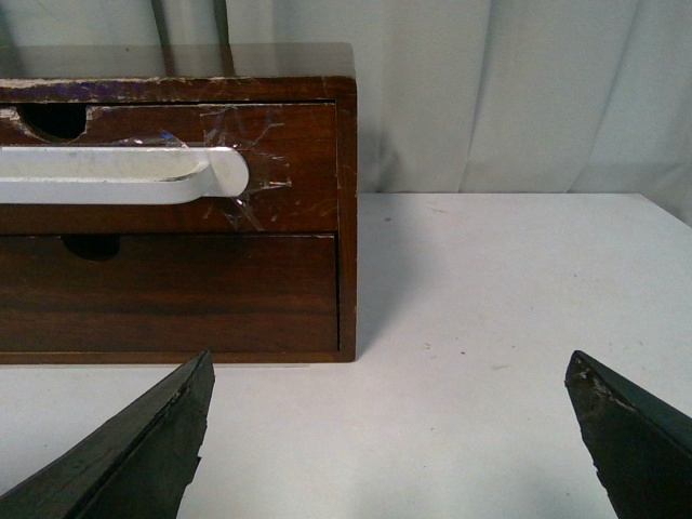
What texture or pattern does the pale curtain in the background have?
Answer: Soft vertical folds
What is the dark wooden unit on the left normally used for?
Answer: It is used for storing small items.
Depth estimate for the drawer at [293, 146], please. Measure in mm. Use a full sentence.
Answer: The distance between the lens and the drawer at [293, 146] is 250 millimetres.
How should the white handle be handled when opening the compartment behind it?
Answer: Pull it gently and straight out.
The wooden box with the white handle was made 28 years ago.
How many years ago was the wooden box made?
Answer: 28 years ago
